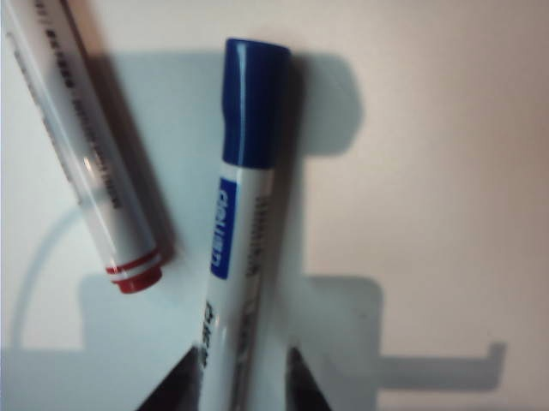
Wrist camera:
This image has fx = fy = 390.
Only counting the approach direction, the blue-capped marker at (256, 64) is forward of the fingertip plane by 3.7 centimetres.
